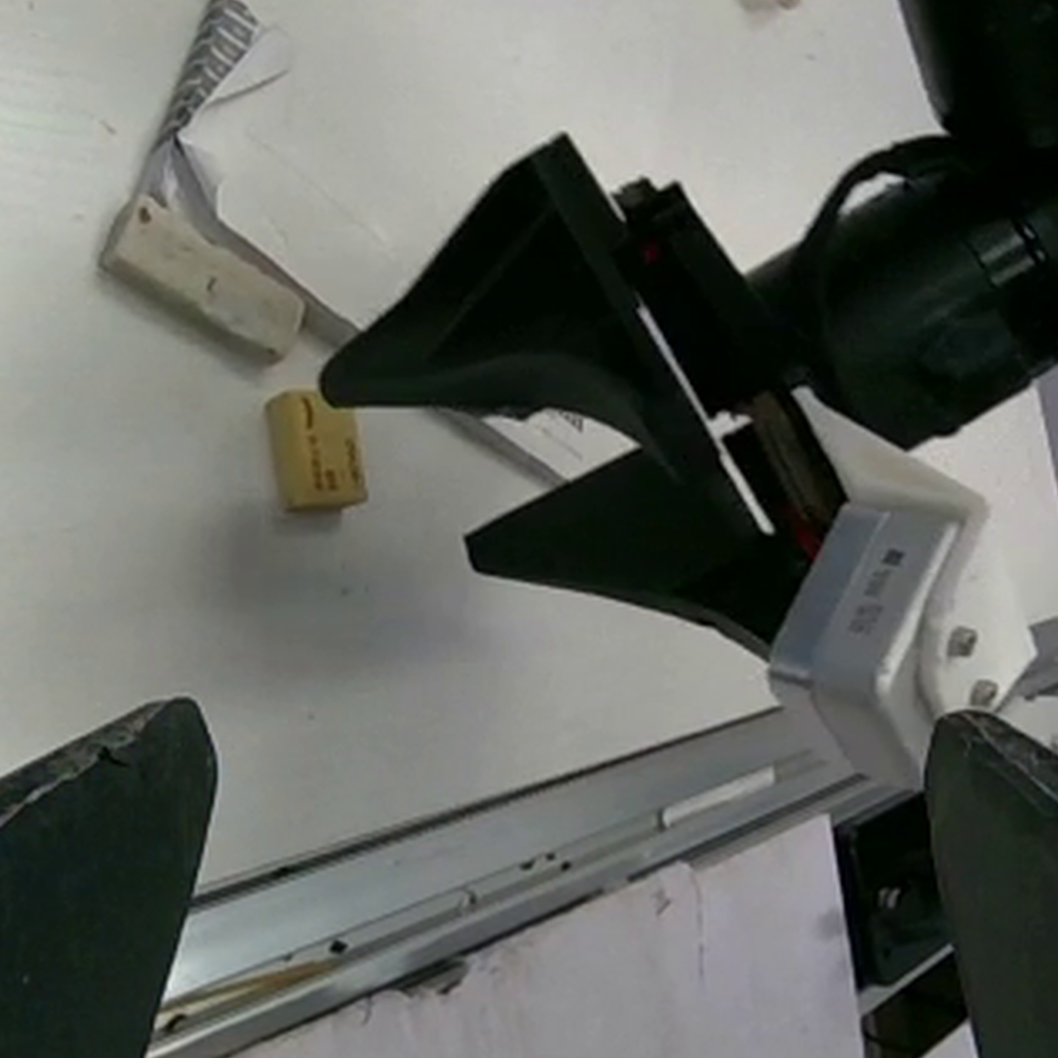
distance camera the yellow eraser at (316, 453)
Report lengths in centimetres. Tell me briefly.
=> Depth: 36.7cm.
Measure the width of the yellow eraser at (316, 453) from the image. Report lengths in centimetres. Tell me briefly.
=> 2.5cm, roughly.
